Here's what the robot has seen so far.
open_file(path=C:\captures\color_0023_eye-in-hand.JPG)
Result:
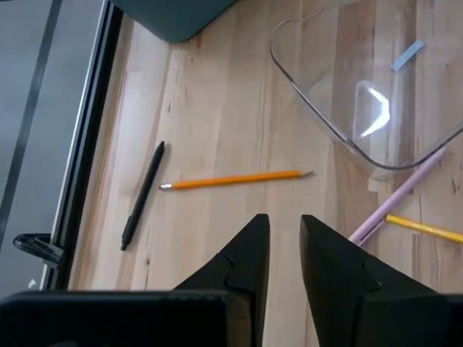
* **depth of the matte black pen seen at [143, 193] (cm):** 40.8
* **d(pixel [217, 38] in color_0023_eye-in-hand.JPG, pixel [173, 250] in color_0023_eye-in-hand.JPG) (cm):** 28.2
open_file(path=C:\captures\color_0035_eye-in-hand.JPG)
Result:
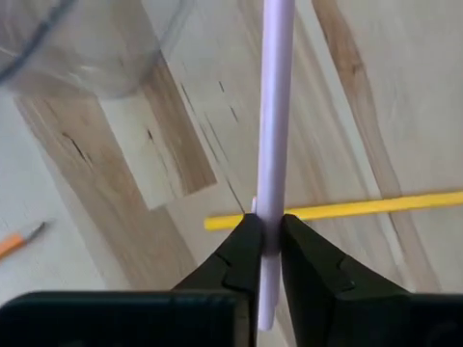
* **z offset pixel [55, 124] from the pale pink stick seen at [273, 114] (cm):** 9.1
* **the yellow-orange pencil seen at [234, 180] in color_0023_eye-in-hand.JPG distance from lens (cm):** 37.0
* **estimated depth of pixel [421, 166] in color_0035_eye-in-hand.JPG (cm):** 18.2
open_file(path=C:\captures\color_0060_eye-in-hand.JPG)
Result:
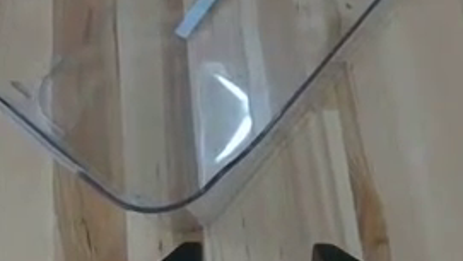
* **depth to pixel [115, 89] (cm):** 35.3
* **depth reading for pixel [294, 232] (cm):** 31.7
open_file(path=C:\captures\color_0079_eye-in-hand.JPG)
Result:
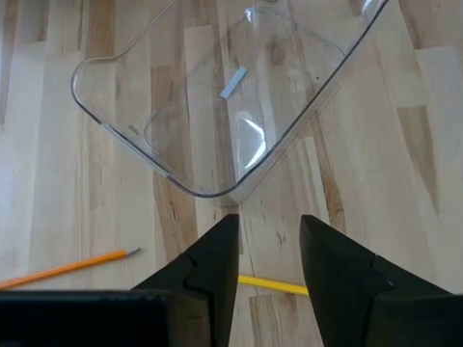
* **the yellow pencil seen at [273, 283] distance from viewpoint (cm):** 29.5
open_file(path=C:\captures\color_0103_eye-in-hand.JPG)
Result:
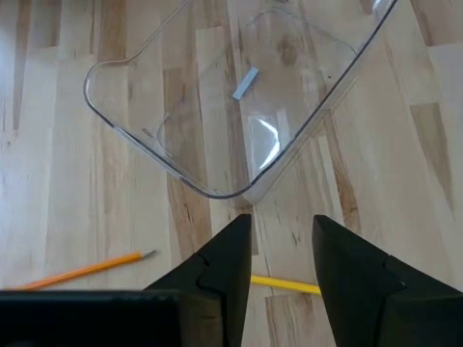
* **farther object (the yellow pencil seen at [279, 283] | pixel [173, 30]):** pixel [173, 30]
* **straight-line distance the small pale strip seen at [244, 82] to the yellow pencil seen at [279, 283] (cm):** 22.6
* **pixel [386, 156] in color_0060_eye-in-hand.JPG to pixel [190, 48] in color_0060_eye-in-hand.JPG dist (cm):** 14.0
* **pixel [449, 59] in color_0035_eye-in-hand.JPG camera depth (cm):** 17.5
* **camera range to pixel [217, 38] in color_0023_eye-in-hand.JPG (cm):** 42.3
